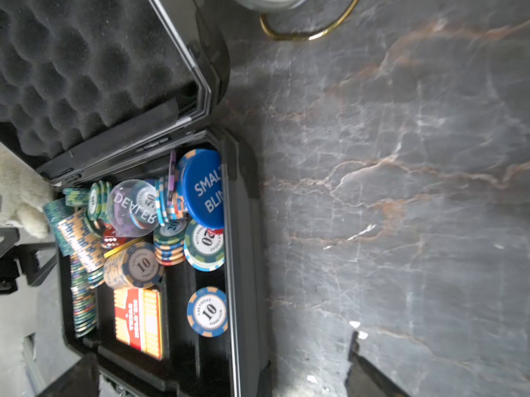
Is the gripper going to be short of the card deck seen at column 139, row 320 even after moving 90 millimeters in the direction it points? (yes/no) Yes.
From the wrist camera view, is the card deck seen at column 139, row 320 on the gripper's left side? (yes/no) Yes.
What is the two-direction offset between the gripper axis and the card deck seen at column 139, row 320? 97 millimeters left, 121 millimeters down.
